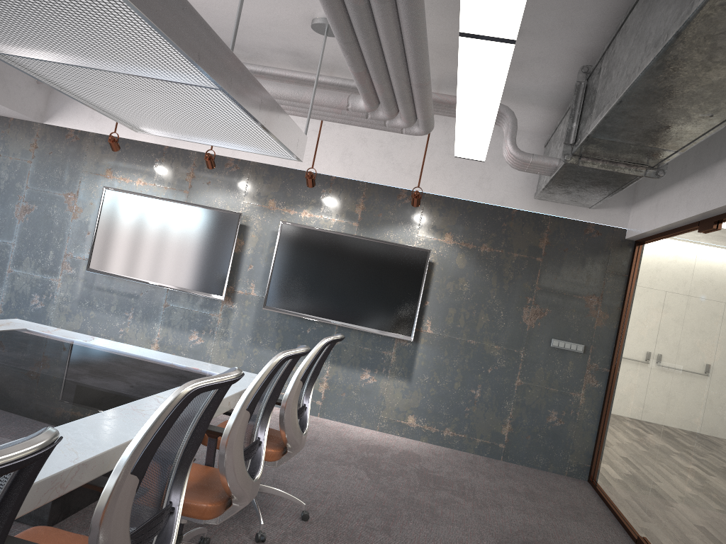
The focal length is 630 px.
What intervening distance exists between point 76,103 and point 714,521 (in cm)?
718

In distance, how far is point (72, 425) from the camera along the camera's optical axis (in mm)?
2377

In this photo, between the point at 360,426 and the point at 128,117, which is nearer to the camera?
the point at 128,117

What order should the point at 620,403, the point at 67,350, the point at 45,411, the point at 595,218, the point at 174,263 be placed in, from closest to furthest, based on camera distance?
the point at 45,411 → the point at 67,350 → the point at 620,403 → the point at 595,218 → the point at 174,263

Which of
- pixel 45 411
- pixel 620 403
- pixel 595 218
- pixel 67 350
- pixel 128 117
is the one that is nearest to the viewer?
pixel 45 411

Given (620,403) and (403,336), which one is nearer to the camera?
(620,403)

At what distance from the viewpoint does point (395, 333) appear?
21.1 ft

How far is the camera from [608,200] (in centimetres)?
632

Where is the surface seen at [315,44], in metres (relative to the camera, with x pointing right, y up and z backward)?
(-0.40, 1.89, -5.23)

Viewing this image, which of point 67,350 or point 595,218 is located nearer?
point 67,350

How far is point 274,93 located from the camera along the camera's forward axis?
16.4ft

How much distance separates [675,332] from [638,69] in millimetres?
2582

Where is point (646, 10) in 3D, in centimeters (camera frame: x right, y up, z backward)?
(136, 126, -302)

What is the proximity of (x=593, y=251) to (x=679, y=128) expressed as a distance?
117 inches

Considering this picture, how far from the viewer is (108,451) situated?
7.19 feet

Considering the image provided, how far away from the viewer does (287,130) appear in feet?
13.9

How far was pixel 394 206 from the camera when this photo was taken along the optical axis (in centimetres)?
661

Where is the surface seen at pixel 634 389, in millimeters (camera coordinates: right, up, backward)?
(2357, -1026, -5465)

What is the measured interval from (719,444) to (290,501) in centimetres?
265

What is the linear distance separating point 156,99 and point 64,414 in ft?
6.59

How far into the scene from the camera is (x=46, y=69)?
3537 mm

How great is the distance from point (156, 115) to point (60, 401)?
2210mm

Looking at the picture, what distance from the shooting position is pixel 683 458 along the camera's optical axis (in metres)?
4.16
